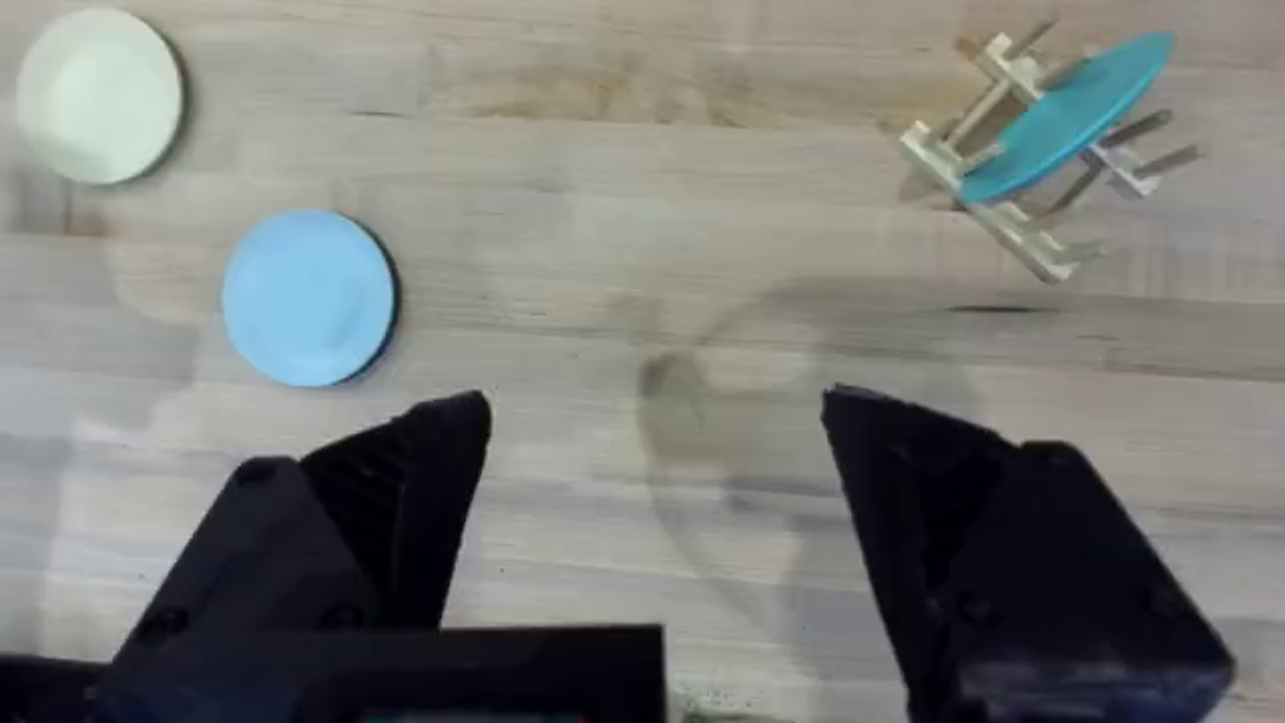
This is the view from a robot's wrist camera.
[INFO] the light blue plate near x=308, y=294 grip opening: 12.0 centimeters
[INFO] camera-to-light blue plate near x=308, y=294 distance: 47.5 centimeters
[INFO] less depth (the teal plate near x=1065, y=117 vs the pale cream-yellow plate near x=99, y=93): the teal plate
